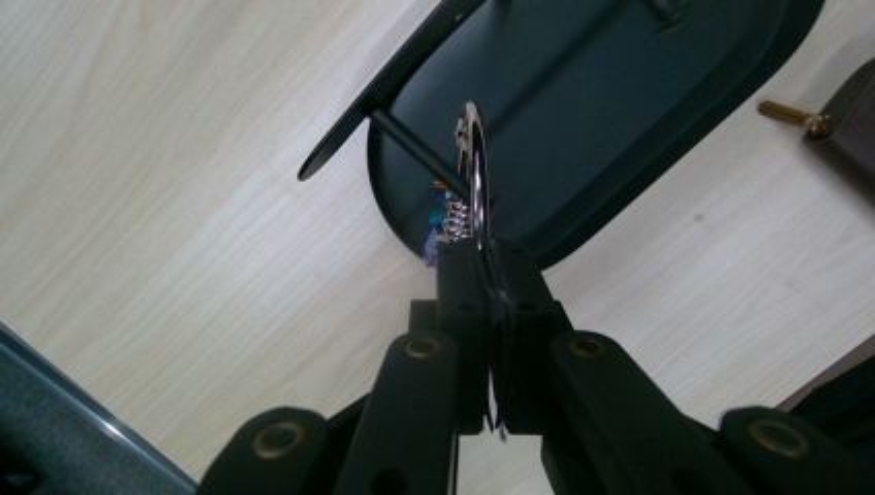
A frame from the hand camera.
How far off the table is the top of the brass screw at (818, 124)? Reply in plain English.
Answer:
The top of the brass screw at (818, 124) is 0.016 m above the table.
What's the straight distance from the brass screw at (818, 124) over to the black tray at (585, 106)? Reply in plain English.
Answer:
Taking depth into account, the brass screw at (818, 124) and the black tray at (585, 106) are 0.141 m apart.
